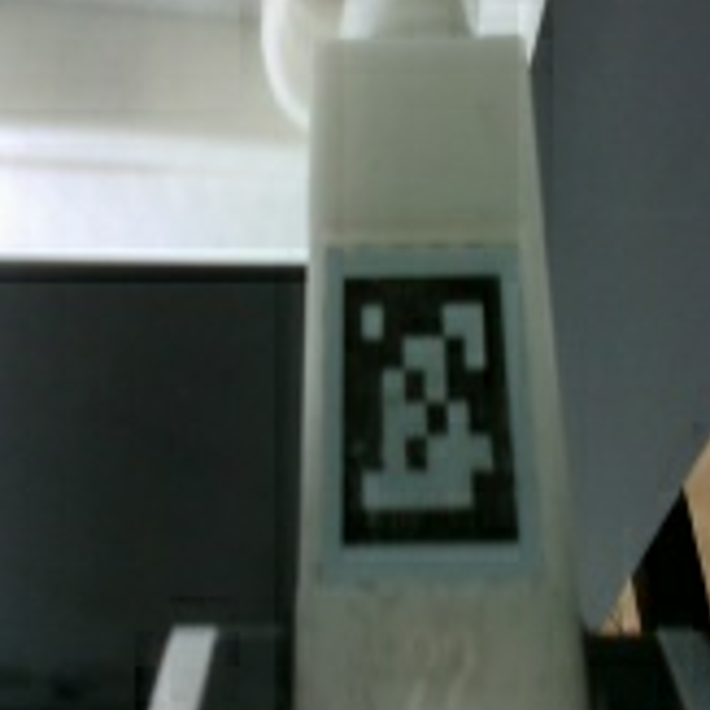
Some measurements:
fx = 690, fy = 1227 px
### Let me know the depth of point (x=172, y=241).
[A] 0.191m
[B] 0.051m
[C] 0.099m
[D] 0.026m
A

### Let me know the depth of point (x=585, y=189).
[A] 0.025m
[B] 0.234m
[C] 0.053m
[D] 0.111m
B

### Let me know the depth of point (x=102, y=333).
[A] 0.254m
[B] 0.079m
[C] 0.142m
A

### Let me know the depth of point (x=564, y=346).
[A] 0.137m
[B] 0.275m
B

### Let me know the depth of point (x=158, y=10).
[A] 0.186m
[B] 0.297m
A

